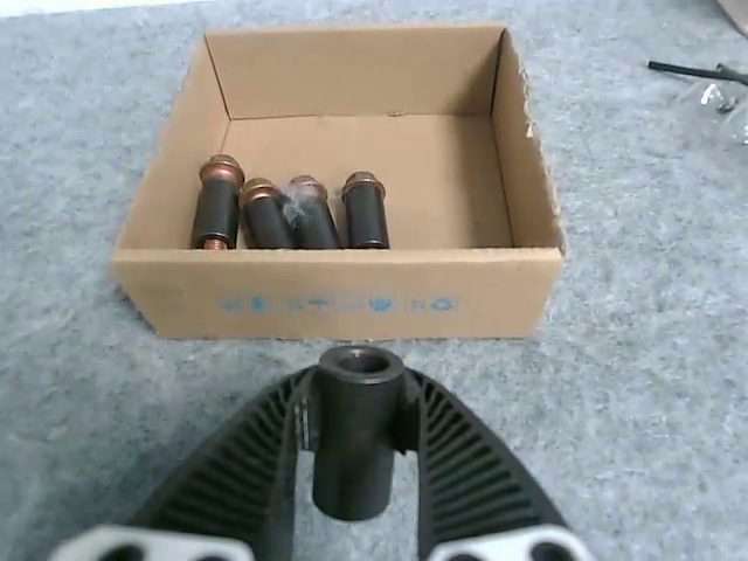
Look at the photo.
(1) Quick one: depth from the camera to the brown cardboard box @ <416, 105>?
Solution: 11.5 inches
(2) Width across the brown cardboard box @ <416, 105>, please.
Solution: 6.0 inches
